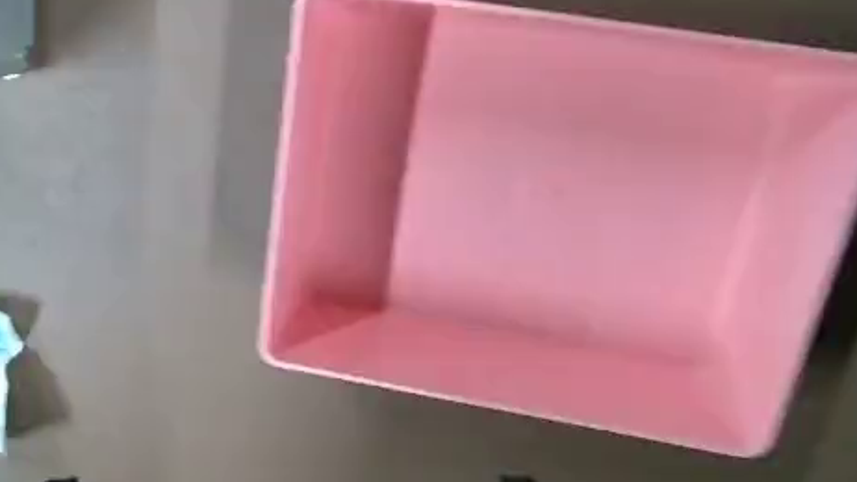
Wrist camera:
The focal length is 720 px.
Question: How about the pink box, does it exceed 0.13 metres across?
(1) Yes
(2) No
Answer: (1) Yes

Question: How far is the pink box from me, looking through this camera?
(1) 0.512 metres
(2) 0.147 metres
(3) 0.275 metres
Answer: (1) 0.512 metres

